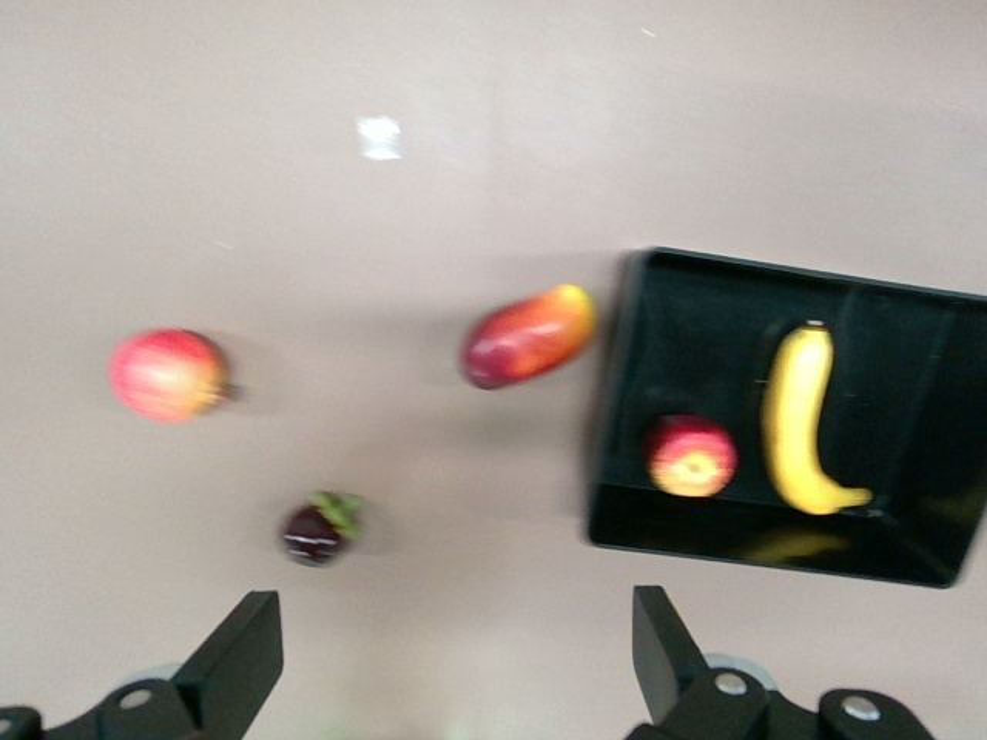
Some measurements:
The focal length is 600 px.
What is the remaining forward travel for the fingers to reach the small dark purple fruit at (315, 529) in mm? Digits only.
365

My fingers vs the small dark purple fruit at (315, 529): how far apart, left to right in mm?
155 to the left

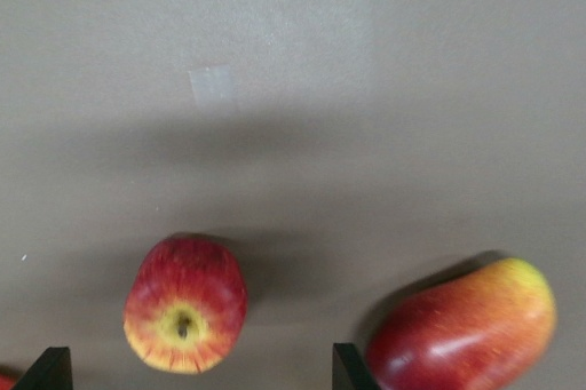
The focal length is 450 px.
What is the remaining forward travel for the fingers to reach the apple at (185, 302) in mm? Digits only.
63

My fingers vs the apple at (185, 302): how far apart, left to right in mm?
14 to the left

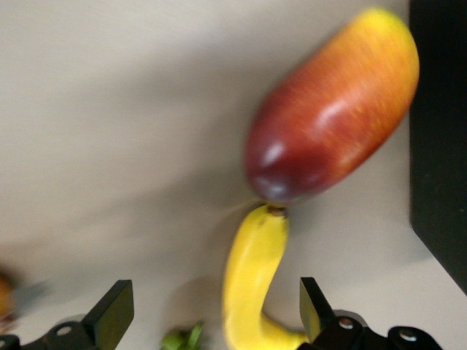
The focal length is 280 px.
What is the remaining forward travel for the fingers to reach the banana at (252, 284) in mm? Digits only.
47

My fingers vs the banana at (252, 284): how far apart, left to right in mm?
23 to the right

